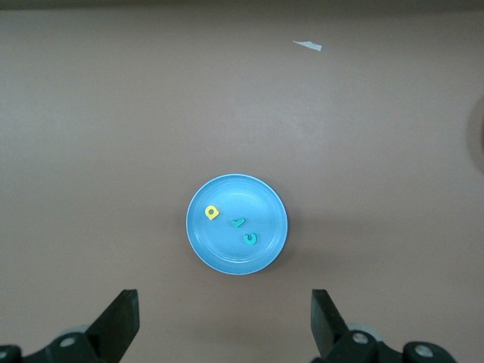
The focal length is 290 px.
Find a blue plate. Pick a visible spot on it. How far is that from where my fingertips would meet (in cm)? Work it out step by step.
Where the fingertips would meet: at (225, 295), depth ≈ 16.4 cm
Blue plate: at (222, 240), depth ≈ 59.2 cm
Ahead = object depth - fingertip depth = 59.2 - 16.4 = 42.8 cm
Right of the fingertips ≈ -3.3 cm
Down from the fingertips ≈ 4.9 cm
Straight-line distance = √(ahead² + right² + down²) = √(42.8² + (-3.3)² + 4.9²) = 43.2 cm
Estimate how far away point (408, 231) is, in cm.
55.3
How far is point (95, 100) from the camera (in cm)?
60.7
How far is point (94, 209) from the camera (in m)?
0.627
